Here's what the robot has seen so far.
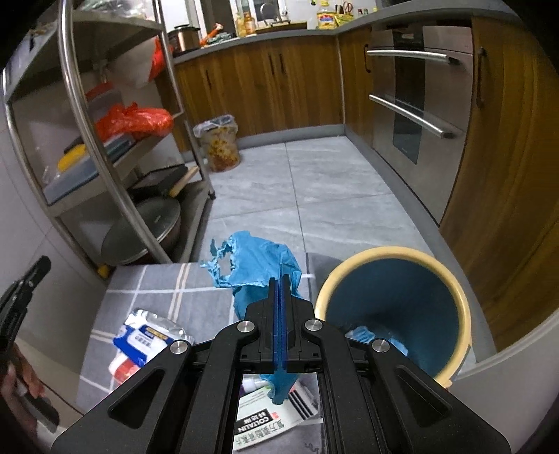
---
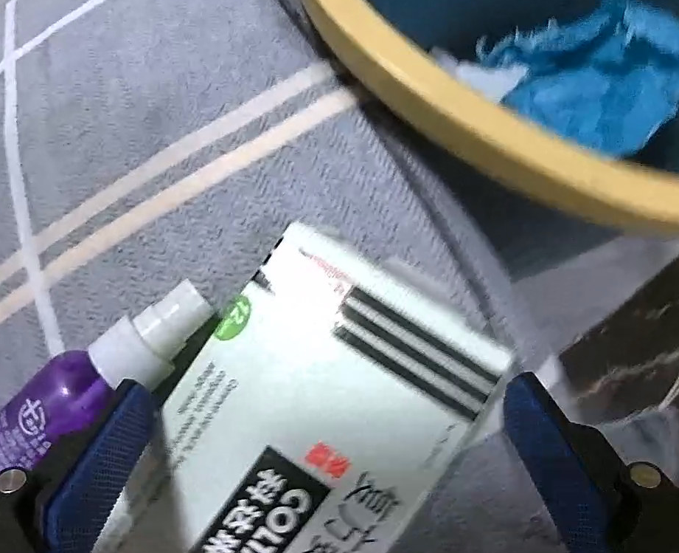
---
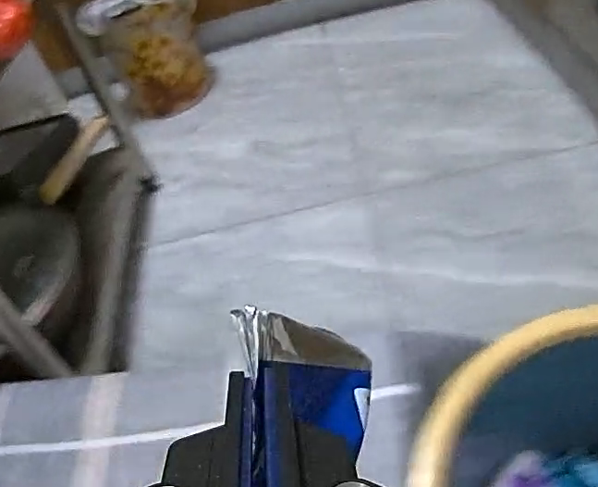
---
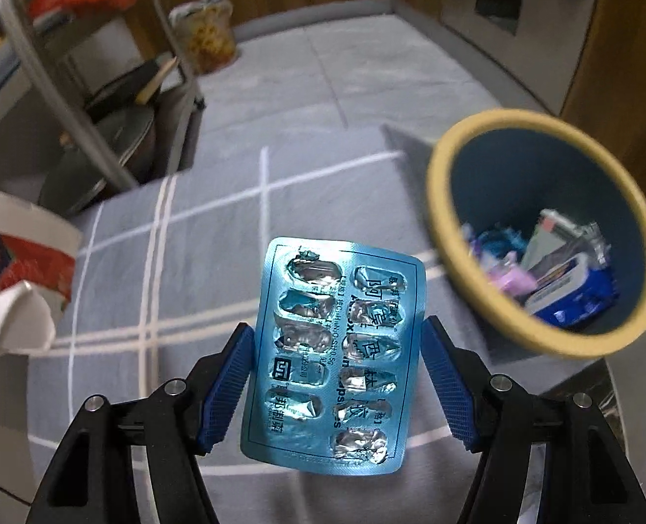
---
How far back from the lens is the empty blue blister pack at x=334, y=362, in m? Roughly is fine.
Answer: 0.11 m or so.
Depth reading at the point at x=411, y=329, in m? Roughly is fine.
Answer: Maybe 0.11 m.
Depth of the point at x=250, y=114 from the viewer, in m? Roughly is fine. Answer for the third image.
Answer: The camera is 1.23 m from the point at x=250, y=114.
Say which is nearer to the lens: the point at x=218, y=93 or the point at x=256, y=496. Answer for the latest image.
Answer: The nearer one is the point at x=256, y=496.
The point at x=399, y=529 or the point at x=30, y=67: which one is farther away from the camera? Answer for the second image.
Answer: Farther: the point at x=30, y=67
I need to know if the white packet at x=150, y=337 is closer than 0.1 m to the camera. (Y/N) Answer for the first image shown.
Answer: N
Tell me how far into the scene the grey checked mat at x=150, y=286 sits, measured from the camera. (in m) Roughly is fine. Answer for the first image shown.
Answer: 0.41 m, roughly.
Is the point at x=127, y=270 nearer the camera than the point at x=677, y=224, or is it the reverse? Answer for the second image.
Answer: Pretty sure it's the point at x=677, y=224.
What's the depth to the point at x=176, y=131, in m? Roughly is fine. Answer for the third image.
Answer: About 1.26 m.
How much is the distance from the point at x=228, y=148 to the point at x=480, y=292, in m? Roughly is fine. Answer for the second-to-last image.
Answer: roughly 0.62 m
